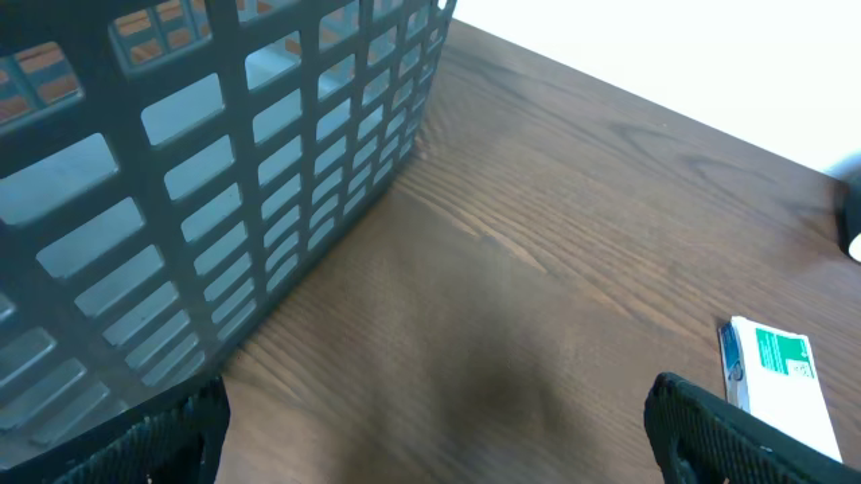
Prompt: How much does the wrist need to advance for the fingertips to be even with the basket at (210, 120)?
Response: 6.4 cm

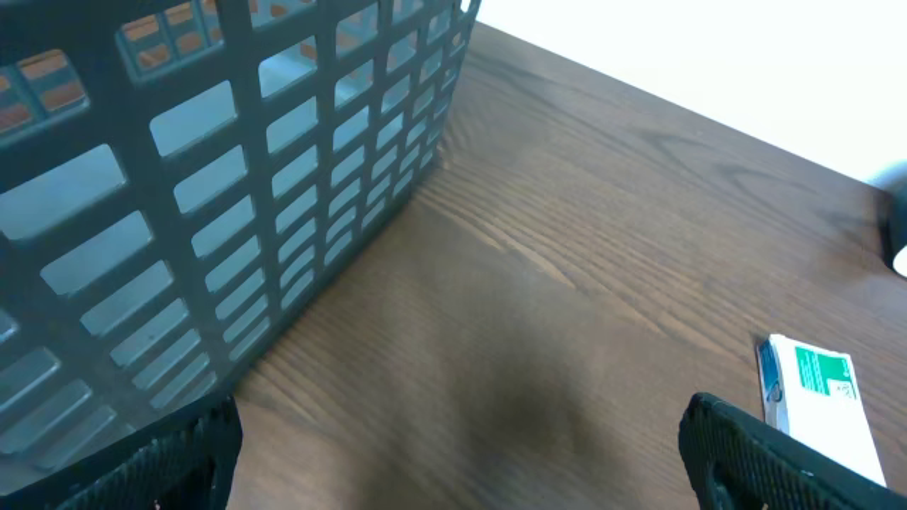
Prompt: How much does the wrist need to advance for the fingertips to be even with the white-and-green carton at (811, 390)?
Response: 15.9 cm

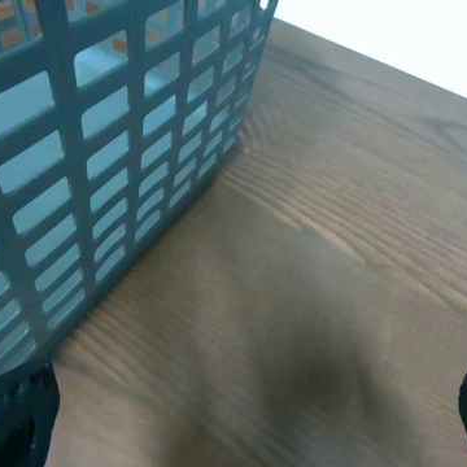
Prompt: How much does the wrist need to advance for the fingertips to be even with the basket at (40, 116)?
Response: 6.4 cm

